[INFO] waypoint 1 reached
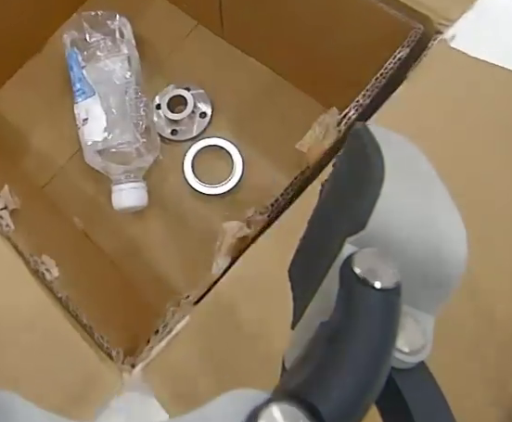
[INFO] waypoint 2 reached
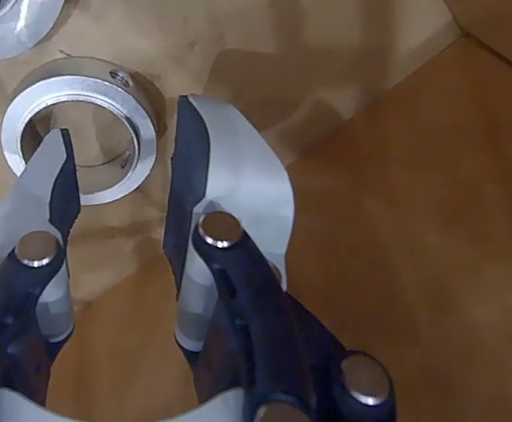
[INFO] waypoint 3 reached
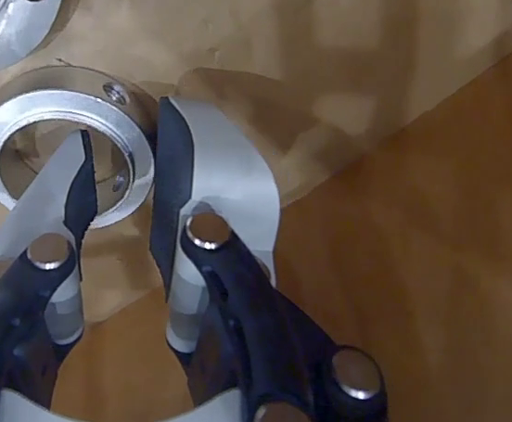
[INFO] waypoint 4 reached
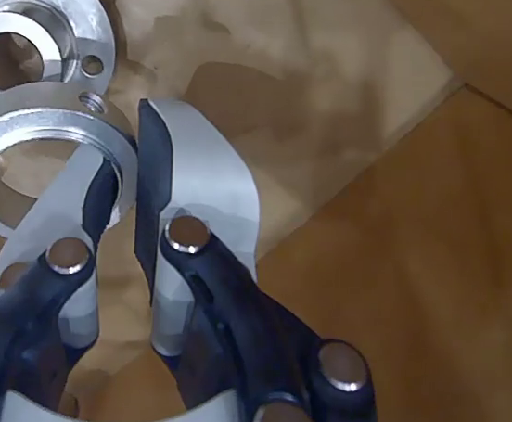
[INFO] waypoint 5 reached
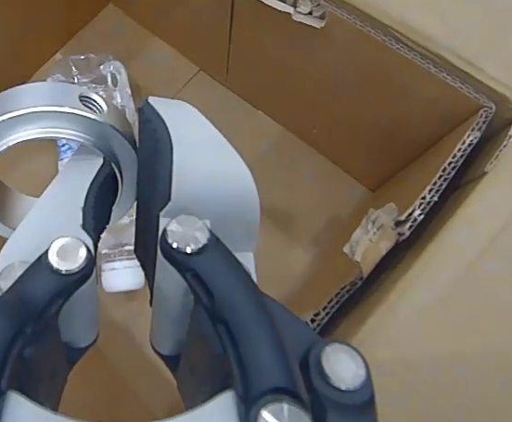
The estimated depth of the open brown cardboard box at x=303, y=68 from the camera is 10.8 in.
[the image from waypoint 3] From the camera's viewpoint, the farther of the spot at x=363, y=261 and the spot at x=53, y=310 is the spot at x=363, y=261.
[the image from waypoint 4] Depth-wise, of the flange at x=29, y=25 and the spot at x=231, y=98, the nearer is the flange at x=29, y=25.
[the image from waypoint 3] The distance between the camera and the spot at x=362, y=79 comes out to 5.4 in.
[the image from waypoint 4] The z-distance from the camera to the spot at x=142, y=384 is 9.2 in.
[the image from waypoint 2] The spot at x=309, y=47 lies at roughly 5.8 in from the camera.
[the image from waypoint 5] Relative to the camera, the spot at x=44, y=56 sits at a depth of 14.3 in.
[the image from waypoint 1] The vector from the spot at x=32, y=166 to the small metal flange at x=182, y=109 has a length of 5.9 in.
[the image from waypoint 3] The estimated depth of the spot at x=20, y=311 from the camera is 2.9 in.
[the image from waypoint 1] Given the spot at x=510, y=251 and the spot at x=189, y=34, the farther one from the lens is the spot at x=189, y=34.
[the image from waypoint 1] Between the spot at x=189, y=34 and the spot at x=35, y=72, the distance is 6.3 in.
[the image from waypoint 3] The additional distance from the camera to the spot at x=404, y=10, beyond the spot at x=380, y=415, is 1.8 in.
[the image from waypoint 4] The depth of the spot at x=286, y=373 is 3.0 in.
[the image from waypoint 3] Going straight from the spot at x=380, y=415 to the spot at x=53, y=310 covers 2.1 in.
